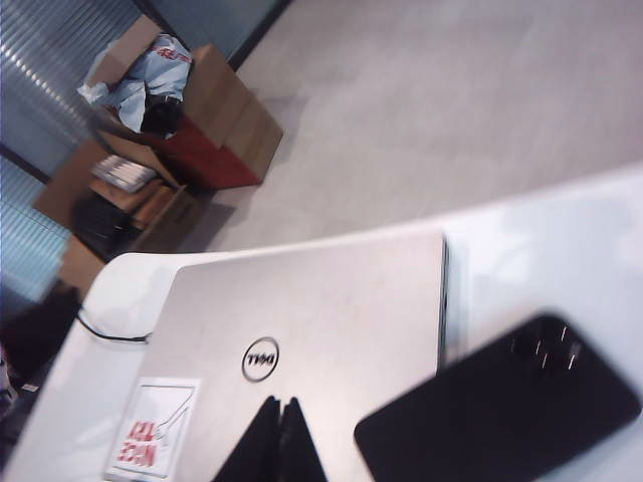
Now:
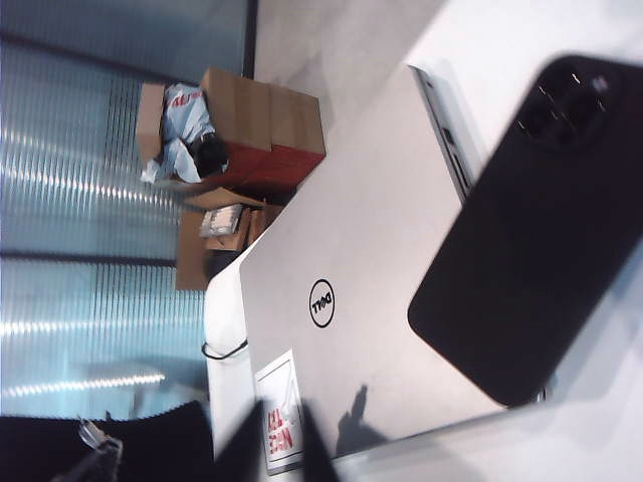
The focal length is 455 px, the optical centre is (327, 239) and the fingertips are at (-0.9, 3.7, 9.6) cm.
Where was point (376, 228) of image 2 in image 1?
[352, 336]
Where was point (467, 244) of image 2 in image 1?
[431, 406]
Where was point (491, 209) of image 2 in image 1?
[460, 390]
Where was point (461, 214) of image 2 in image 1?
[436, 380]
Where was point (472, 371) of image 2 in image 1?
out of view
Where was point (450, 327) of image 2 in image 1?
[391, 461]
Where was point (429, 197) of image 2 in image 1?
[412, 346]
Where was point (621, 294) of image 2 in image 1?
out of view
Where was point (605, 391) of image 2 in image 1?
out of view
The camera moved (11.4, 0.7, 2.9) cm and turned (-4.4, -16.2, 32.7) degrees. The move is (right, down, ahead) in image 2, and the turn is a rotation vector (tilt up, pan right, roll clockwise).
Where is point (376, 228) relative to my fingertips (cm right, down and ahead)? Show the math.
Match in image 1: (352, 336)
Lens distortion: small
Corrected for the turn = (352, 336) rotated by (4.4, 16.2, -32.7) degrees = (522, 239)
Parallax in x = 522 - 376 = 146 px
Pixels from centre = 522 - 327 = 195 px
Depth = (focal length × move right - pixels from centre × move ahead) / parallax = (455 × 11.4 - 195 × 2.9) / 146 = (5187 - 565.5) / 146 = 4621.5 / 146 = 31.7 cm
Right of the camera = (x - centre x) × depth / focal length = (376 - 327) × 31.7 / 455 = 3.4 cm
Down from the camera = (y - centre y) × depth / focal length = (228 - 239) × 31.7 / 455 = -0.8 cm
Offset = (right, down, depth) - fingertips = (3.4, -0.8, 31.7) - (-0.9, 3.7, 9.6) = (4.3, -4.5, 22.1) cm
Would closing now pinch that exact spot? no
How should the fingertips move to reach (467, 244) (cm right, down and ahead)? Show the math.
Match in image 1: (431, 406)
Lens distortion: small
Corrected for the turn = (431, 406) rotated by (4.4, 16.2, -32.7) degrees = (646, 259)
Parallax in x = 646 - 467 = 179 px
Pixels from centre = 646 - 327 = 319 px
Depth = (focal length × move right - pixels from centre × move ahead) / parallax = (455 × 11.4 - 319 × 2.9) / 179 = (5187 - 925.1) / 179 = 4261.9 / 179 = 23.8 cm
Right of the camera = (x - centre x) × depth / focal length = (467 - 327) × 23.8 / 455 = 7.3 cm
Down from the camera = (y - centre y) × depth / focal length = (244 - 239) × 23.8 / 455 = 0.3 cm
Offset = (right, down, depth) - fingertips = (7.3, 0.3, 23.8) - (-0.9, 3.7, 9.6) = (8.2, -3.4, 14.2) cm
Would closing now pinch that exact spot? no
